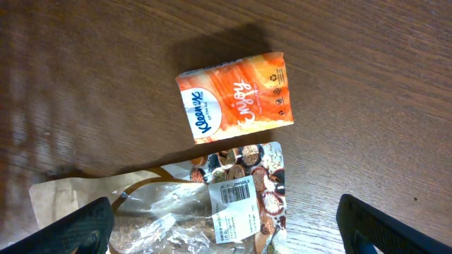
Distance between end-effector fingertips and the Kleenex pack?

3.3 inches

